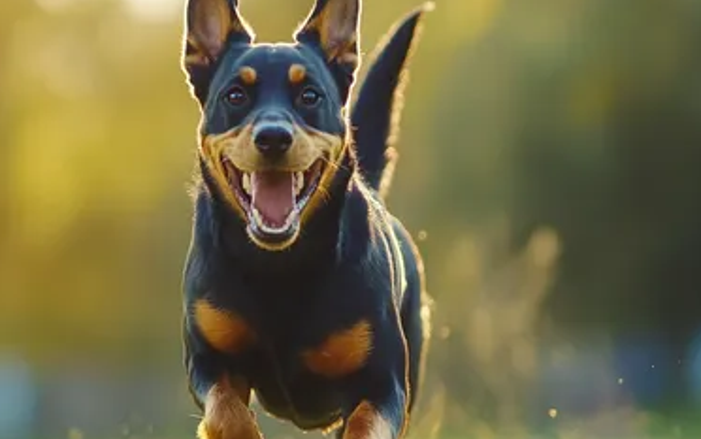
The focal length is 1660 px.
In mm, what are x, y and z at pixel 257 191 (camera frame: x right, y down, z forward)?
(-315, -96, 5625)

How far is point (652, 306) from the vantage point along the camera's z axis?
29.6 m

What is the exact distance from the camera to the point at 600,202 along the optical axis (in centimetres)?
2812

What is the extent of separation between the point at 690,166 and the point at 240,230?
23.2 meters

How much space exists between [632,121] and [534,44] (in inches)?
94.9

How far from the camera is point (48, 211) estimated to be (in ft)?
97.7

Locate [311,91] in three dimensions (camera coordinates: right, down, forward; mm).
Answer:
(-135, -446, 5813)

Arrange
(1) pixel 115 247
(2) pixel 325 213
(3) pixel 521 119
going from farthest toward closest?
(1) pixel 115 247 > (3) pixel 521 119 > (2) pixel 325 213

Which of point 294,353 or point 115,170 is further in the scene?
point 115,170

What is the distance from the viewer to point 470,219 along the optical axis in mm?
26477

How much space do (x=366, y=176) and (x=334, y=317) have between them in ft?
5.24

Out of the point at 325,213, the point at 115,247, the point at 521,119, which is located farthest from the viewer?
the point at 115,247

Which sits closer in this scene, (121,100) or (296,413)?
(296,413)

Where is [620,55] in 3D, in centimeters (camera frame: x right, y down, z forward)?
(442, -268, 2753)

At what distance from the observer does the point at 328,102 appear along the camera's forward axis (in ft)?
19.2

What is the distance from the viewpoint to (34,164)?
2873 centimetres

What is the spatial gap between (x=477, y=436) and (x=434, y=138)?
16.7 m

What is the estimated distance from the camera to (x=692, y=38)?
27295mm

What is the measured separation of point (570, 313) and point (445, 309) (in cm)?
1346

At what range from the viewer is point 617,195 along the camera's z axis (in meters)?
28.2

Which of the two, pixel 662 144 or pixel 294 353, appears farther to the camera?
pixel 662 144

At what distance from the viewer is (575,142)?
90.7ft

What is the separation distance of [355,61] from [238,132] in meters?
0.77
